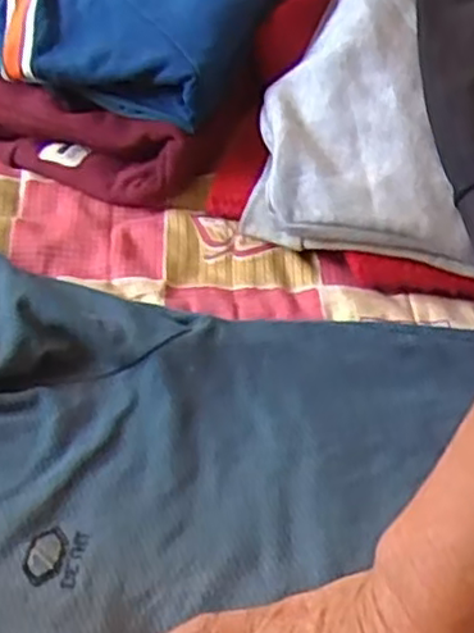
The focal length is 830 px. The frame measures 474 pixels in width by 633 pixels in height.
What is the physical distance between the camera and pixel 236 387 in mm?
472

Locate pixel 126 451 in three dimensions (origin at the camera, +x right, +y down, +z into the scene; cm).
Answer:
(-5.9, 7.1, 45.6)

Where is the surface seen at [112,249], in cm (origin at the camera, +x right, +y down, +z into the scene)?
(-8.2, -4.4, 54.6)

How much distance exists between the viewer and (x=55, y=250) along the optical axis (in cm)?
54.3

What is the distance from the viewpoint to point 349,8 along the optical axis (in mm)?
579

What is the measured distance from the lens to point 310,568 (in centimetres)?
41.5

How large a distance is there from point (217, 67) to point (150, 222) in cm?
11.4

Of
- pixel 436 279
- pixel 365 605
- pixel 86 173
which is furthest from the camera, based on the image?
pixel 86 173

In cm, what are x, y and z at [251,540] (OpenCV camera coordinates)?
(0.8, 11.0, 42.4)

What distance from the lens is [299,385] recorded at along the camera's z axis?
474mm

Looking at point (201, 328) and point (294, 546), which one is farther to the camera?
point (201, 328)

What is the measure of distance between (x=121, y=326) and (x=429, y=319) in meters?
0.191

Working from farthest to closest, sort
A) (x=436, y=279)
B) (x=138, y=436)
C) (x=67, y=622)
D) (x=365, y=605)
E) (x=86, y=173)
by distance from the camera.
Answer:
(x=86, y=173) → (x=436, y=279) → (x=138, y=436) → (x=67, y=622) → (x=365, y=605)

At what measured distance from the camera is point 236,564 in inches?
16.37

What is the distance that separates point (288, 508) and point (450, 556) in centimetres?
13.3

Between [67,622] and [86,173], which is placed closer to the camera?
[67,622]

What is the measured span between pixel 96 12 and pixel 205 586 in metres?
0.384

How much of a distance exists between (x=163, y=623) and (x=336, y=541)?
0.297 feet

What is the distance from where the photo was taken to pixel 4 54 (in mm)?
568

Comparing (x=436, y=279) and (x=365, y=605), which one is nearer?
(x=365, y=605)

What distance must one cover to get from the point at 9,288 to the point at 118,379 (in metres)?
0.083

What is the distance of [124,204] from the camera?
574 millimetres

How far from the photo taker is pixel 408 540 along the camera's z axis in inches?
13.00
